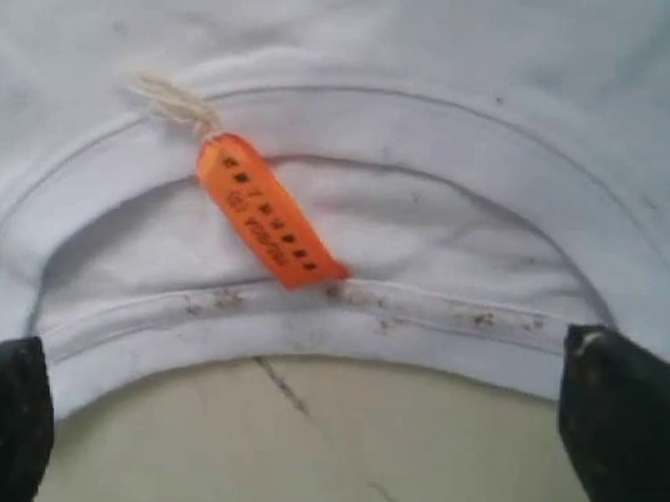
How far back from the lens is the spot at pixel [57, 15]? Reply in plain English.

The depth is 16.0 centimeters.

Roughly how far is the spot at pixel [475, 439] from the spot at pixel [359, 24] in the actual scene? Reply in plain English.

It's about 11.5 centimeters.

i need the depth for the spot at pixel [475, 439]
Reply in plain English.

Approximately 19.3 centimeters.

